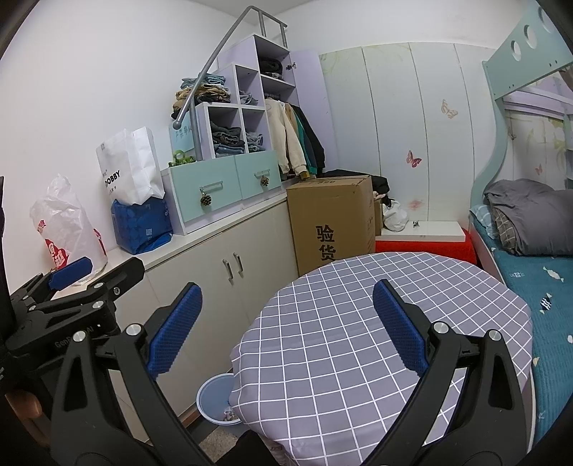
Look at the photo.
Could you estimate how far the surface at (x=299, y=92) is from the camera?
Options: 163 centimeters | 422 centimeters | 262 centimeters | 102 centimeters
-> 163 centimeters
Tell me the distance from the camera to the surface at (x=277, y=250).
Options: 63 centimeters | 90 centimeters | 127 centimeters | 179 centimeters
-> 127 centimeters
Which is closest to the camera between the surface at (x=263, y=303) and the surface at (x=338, y=363)?
Options: the surface at (x=263, y=303) | the surface at (x=338, y=363)
-> the surface at (x=338, y=363)
